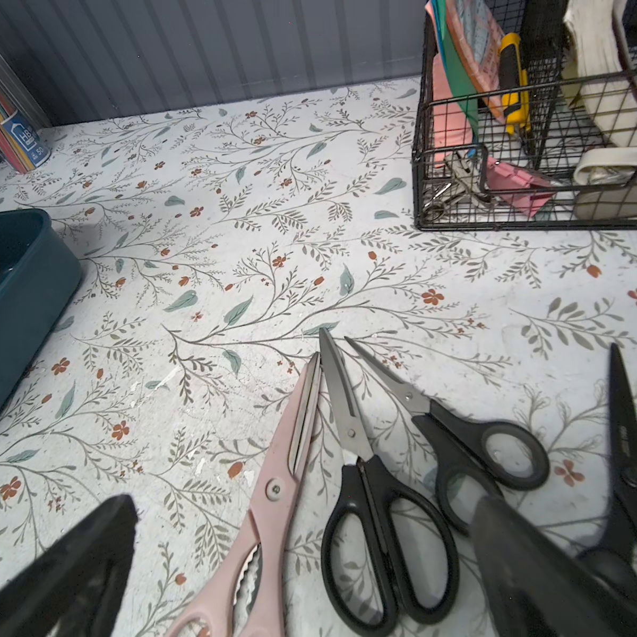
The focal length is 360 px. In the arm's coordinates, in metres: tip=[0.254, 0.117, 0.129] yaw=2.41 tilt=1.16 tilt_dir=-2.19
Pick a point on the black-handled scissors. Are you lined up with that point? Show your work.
Black-handled scissors: pixel (371, 489)
Spot straight below the gripper: (366, 570)
Gap right in the picture ≈ 0.007 m
Gap up in the picture ≈ 0.036 m
Picture right, in the arm's axes = (cos(yaw), sin(yaw)) = (cos(2.41), sin(2.41)) = (-0.744, 0.668)
Picture up, in the arm's axes = (-sin(yaw), cos(yaw)) = (-0.668, -0.744)
Move = gap right × picture right + gap up × picture up = 0.007 × (-0.744, 0.668) + 0.036 × (-0.668, -0.744) = (-0.029, -0.022) m
Goal = tip + move = (0.254, 0.117) + (-0.029, -0.022) = (0.225, 0.095) m
Distance to move = √((-0.029)² + (-0.022)²) = 0.036 m
Lined up (within 0.02 m)? 0.036 ≥ 0.02, so no
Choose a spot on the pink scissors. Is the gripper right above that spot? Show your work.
Pink scissors: pixel (275, 494)
Spot straight below the gripper: (366, 570)
Gap right in the picture ≈ -0.051 m
Gap up in the picture ≈ 0.035 m
Picture right, in the arm's axes = (cos(yaw), sin(yaw)) = (cos(2.41), sin(2.41)) = (-0.744, 0.668)
Picture up, in the arm's axes = (-sin(yaw), cos(yaw)) = (-0.668, -0.744)
Move = gap right × picture right + gap up × picture up = -0.051 × (-0.744, 0.668) + 0.035 × (-0.668, -0.744) = (0.015, -0.060) m
Goal = tip + move = (0.254, 0.117) + (0.015, -0.060) = (0.269, 0.057) m
Distance to move = √(0.015² + (-0.060)²) = 0.062 m
Lined up (within 0.02 m)? 0.062 ≥ 0.02, so no
